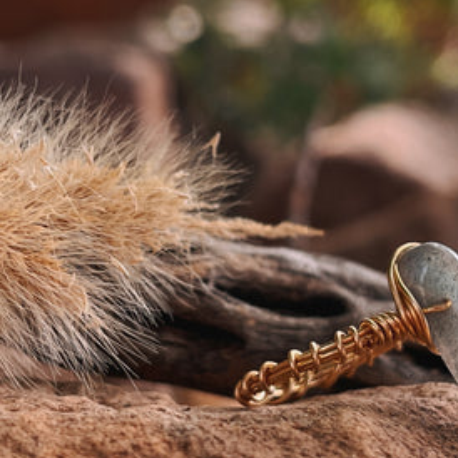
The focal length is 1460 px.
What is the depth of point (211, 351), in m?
0.143
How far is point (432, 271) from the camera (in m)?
0.131
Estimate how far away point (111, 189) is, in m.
0.133
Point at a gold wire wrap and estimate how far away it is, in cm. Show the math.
Pixel: (341, 348)
Edge pixels: (243, 403), (447, 303)
Size in pixels = sqrt((447 - 243)^2 + (403 - 303)^2) = 227 px
Physical size: about 2.1 cm
Depth = focal length * physical size / size in pixels = 1460 * 2.1 / 227 = 13.5 cm
